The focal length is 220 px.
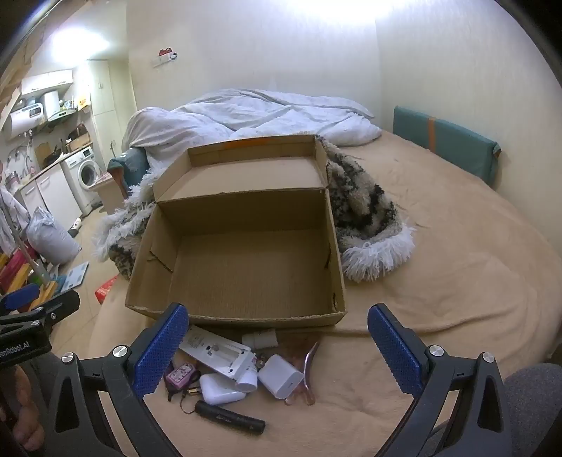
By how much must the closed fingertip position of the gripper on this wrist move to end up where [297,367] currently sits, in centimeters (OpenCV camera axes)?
(2.2, 12.0, 11.3)

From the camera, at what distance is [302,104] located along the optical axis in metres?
1.306

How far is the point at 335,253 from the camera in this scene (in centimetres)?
25.0

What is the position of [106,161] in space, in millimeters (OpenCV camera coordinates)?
(-2411, -1146, 2126)

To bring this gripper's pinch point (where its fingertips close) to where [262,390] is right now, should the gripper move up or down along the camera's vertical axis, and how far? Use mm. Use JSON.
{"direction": "down", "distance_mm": 143}

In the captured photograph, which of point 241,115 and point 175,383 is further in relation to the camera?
point 241,115

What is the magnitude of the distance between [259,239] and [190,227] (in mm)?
131

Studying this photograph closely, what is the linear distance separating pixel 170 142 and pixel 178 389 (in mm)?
645

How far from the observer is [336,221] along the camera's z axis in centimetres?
40.3

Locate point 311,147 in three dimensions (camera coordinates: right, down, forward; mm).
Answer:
(67, -201, 417)

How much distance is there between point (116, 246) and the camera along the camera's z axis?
1.159 ft

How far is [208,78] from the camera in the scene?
1.273 m

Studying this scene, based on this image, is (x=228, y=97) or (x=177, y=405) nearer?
(x=177, y=405)

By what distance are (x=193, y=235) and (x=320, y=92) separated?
5.434 ft

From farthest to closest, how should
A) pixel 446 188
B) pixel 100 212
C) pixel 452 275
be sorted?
1. pixel 100 212
2. pixel 446 188
3. pixel 452 275

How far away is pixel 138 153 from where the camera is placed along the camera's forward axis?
546 mm

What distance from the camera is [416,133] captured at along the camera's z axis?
104.1 cm

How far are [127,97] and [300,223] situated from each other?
389.4 cm

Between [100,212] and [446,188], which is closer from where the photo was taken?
[446,188]

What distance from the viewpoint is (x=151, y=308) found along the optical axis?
281 mm

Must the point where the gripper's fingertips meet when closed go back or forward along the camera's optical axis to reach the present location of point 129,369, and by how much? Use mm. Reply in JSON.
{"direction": "back", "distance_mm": 74}

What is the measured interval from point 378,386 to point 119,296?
0.478m

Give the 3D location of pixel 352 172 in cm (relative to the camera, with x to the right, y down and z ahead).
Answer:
(14.0, -13.6, 38.5)

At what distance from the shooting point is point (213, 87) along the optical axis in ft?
4.334

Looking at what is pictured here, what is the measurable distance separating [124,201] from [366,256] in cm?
56.3

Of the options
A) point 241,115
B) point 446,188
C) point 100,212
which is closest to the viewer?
point 446,188

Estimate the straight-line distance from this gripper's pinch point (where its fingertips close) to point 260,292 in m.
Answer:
0.206
